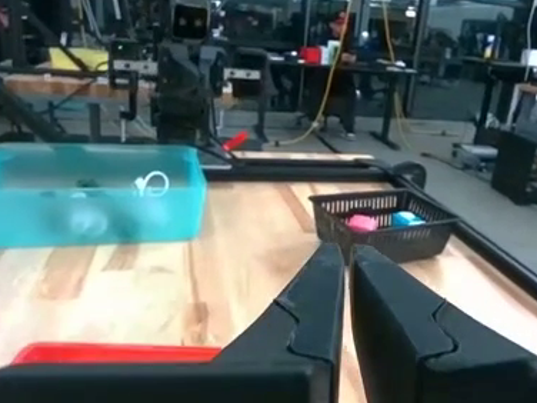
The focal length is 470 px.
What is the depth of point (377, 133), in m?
5.111
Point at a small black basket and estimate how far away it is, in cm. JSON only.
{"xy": [406, 243], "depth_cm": 52.9}
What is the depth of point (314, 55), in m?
4.157
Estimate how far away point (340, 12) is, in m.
4.618
